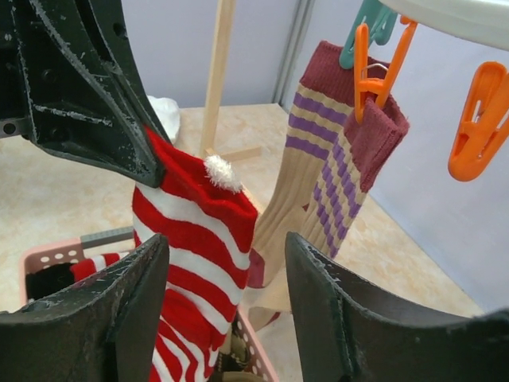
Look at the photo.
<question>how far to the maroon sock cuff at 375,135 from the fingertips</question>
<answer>0.110 metres.</answer>
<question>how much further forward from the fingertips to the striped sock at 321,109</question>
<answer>0.176 metres.</answer>
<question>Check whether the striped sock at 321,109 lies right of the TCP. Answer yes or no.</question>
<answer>Yes.</answer>
